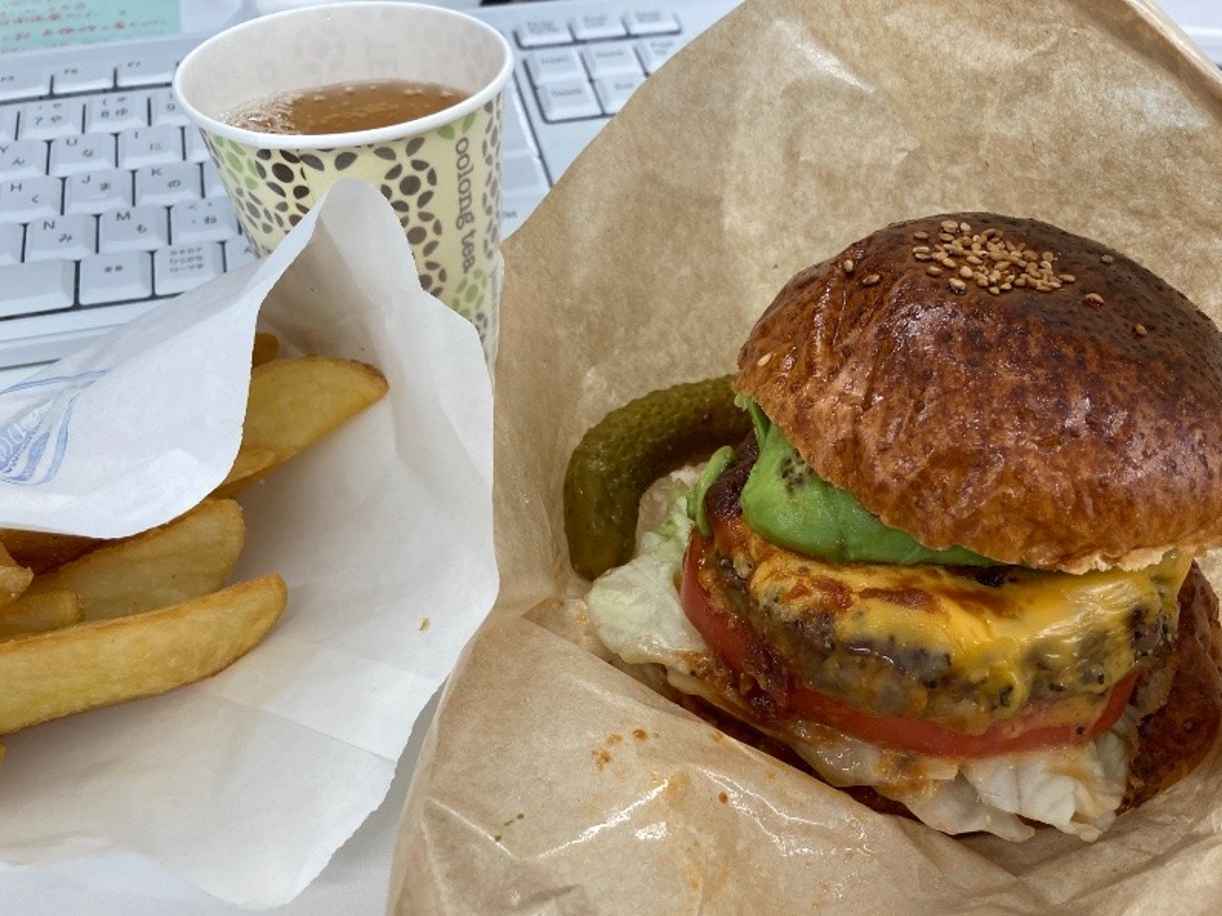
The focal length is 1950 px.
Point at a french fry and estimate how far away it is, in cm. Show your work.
Position in the image: (154, 564)
Endpoints: (31, 592), (243, 534)
Apparent size = √((243 - 31)² + (592 - 534)²) = 220 px
Actual size ≈ 4.1 cm
Depth = focal length × actual size / apparent size = 1950 × 4.1 / 220 = 36.3 cm
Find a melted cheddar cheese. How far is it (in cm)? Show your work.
Position in the image: (961, 632)
Endpoints: (763, 623), (1159, 641)
Apparent size = √((1159 - 763)² + (641 - 623)²) = 396 px
Actual size ≈ 7.4 cm
Depth = focal length × actual size / apparent size = 1950 × 7.4 / 396 = 36.4 cm
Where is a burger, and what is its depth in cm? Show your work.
Position in the image: (961, 531)
Endpoints: (735, 729), (1201, 314)
Apparent size = √((1201 - 735)² + (729 - 314)²) = 624 px
Actual size ≈ 11.8 cm
Depth = focal length × actual size / apparent size = 1950 × 11.8 / 624 = 36.9 cm
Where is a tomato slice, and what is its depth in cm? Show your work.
Position in the image: (887, 727)
Endpoints: (687, 617), (1090, 740)
Apparent size = √((1090 - 687)² + (740 - 617)²) = 421 px
Actual size ≈ 8.2 cm
Depth = focal length × actual size / apparent size = 1950 × 8.2 / 421 = 38.0 cm
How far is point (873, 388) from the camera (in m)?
0.365
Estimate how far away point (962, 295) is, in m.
0.367
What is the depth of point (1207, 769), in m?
0.393
